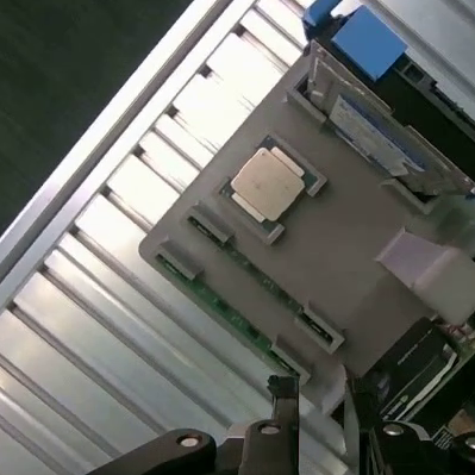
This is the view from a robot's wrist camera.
Quick one: is the silver-lidded processor closer to the lens than the blue carrier, or farther?
Farther
Which way does the ram need to move relative to the camera to reach the blue carrier, farther or closer?
Closer
In terms of the image's left and right, which way does the ram go to reach the blue carrier?
Right
Which horizontal direction in the frame leads the blue carrier to the silver-lidded processor?
Left
with the ram as reference, is the silver-lidded processor up or down in the image
Up
